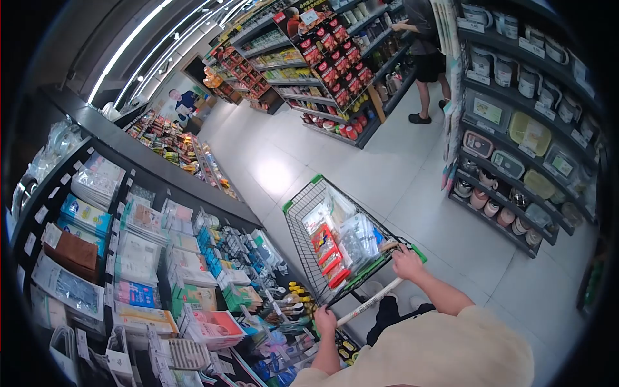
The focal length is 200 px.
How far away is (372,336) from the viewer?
2.146 ft

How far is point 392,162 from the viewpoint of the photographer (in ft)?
6.077

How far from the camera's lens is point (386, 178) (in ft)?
6.079

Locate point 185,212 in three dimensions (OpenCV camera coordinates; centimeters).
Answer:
(-106.5, 16.6, 144.4)

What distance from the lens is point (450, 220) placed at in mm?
1283

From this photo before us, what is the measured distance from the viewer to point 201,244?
138.5 centimetres

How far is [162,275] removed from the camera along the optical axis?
2.869 feet

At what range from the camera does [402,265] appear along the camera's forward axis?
585 mm

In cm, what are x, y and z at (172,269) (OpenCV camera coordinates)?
(-77.4, 42.6, 84.6)

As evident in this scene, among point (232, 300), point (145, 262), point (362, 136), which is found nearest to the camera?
point (145, 262)

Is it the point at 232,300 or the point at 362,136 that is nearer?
the point at 232,300

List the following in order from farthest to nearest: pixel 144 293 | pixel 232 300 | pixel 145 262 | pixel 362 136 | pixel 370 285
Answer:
pixel 362 136 → pixel 370 285 → pixel 232 300 → pixel 145 262 → pixel 144 293

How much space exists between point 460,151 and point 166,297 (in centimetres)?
188.3

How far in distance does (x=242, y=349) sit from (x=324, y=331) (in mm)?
674

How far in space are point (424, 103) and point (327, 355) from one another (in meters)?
2.066

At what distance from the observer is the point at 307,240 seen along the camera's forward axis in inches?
50.07

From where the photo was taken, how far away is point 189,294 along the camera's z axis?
2.662ft

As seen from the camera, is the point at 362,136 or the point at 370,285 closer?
the point at 370,285

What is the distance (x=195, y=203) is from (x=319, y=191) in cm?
119.9

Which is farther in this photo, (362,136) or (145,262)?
(362,136)

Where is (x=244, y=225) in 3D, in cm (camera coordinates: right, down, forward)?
(-70.9, 34.3, 202.3)

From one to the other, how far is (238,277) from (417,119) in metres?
2.234

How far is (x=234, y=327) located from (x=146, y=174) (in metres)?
1.335
